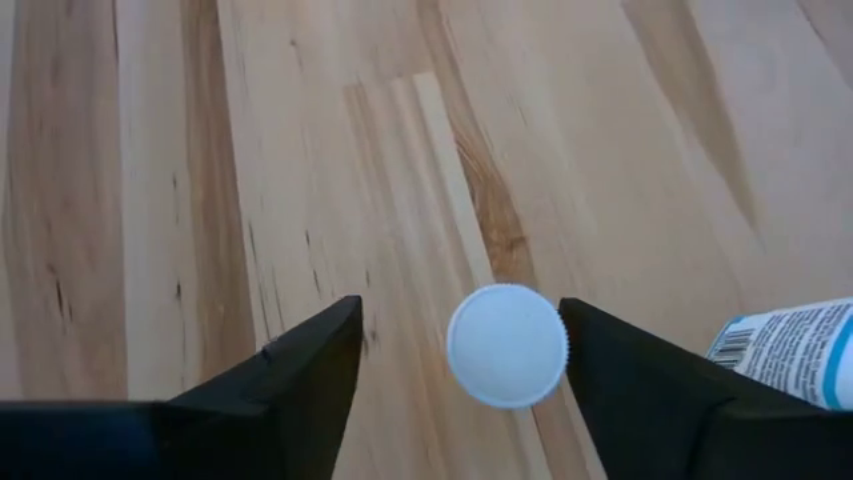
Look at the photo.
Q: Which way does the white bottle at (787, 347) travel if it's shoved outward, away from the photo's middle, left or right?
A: right
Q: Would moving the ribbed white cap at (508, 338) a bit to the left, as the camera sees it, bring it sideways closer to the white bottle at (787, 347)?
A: no
